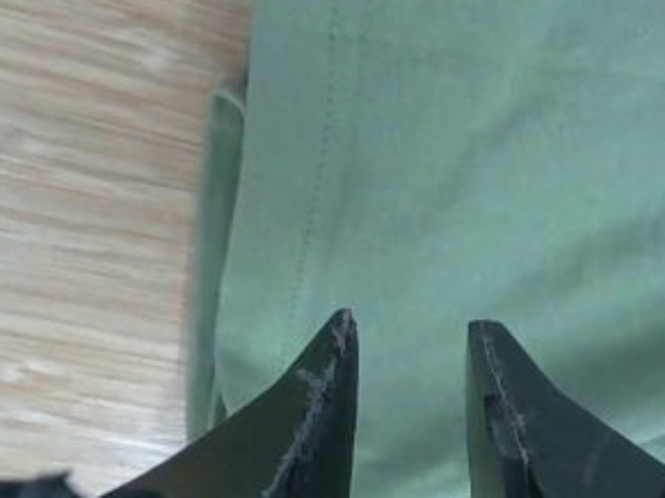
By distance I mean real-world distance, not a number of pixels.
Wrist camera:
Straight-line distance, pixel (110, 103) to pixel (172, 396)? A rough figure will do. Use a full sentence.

In the real scene, pixel (110, 103) and pixel (172, 396) are separated by 7 cm, point to point.

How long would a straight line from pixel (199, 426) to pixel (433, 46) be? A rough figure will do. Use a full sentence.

The direct distance between pixel (199, 426) and pixel (433, 46) works out to 10 cm.

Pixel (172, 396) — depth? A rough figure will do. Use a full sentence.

The depth at pixel (172, 396) is 21 cm.

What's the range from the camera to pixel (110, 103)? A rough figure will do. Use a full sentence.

Along the camera's viewing axis, pixel (110, 103) is 19 cm out.

